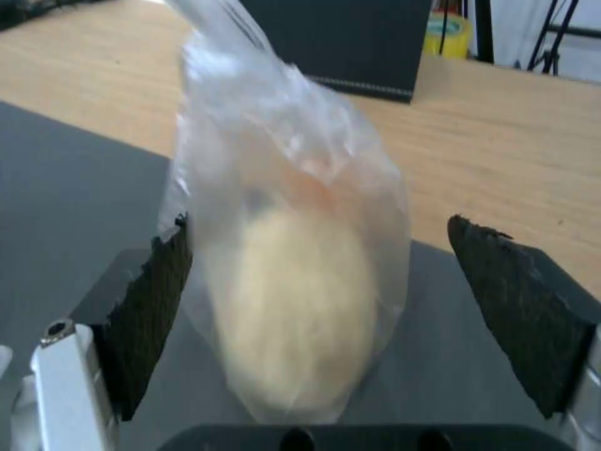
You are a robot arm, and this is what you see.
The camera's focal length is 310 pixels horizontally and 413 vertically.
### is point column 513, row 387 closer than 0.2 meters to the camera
Yes

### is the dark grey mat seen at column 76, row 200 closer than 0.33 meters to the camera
Yes

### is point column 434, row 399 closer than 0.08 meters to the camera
No

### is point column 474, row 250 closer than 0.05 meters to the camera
No

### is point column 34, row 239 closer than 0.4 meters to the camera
Yes

